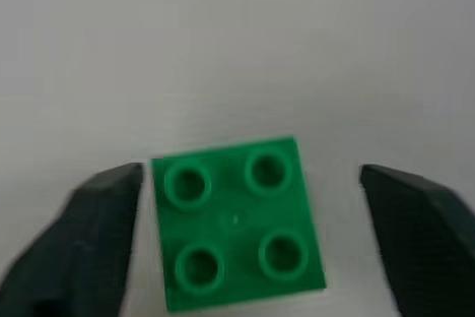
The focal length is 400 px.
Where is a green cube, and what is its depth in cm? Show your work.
Position in the image: (235, 228)
Edge pixels: (161, 236), (310, 212)
Size in the image = sqrt((310 - 161)^2 + (236 - 212)^2) = 151 px
Actual size ≈ 3.3 cm
Distance = focal length * actual size / size in the image = 400 * 3.3 / 151 = 8.7 cm
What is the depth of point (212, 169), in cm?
9.1
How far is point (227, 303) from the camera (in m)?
0.084
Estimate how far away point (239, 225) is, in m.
0.087
